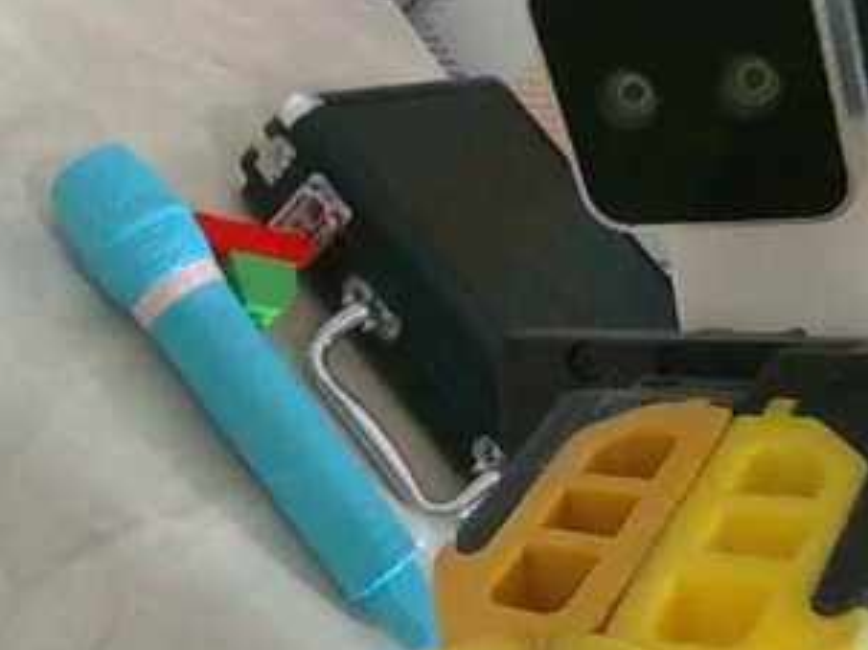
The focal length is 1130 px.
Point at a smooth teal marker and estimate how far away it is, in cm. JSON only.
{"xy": [234, 386], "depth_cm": 42.7}
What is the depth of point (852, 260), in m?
0.17
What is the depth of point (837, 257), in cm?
16.8
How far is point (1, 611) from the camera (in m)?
0.34
